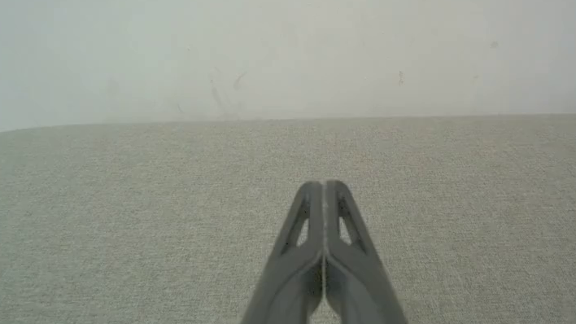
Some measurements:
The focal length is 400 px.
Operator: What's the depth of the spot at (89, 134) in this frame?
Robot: That's 44.2 centimetres.
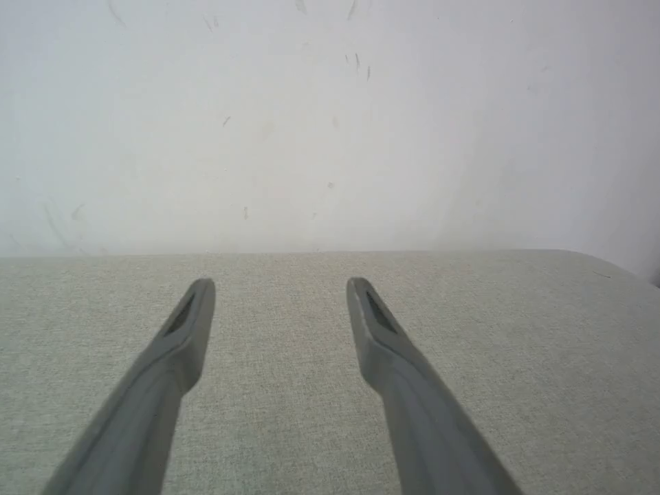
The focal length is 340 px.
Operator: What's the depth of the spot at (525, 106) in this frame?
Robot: That's 53.4 centimetres.
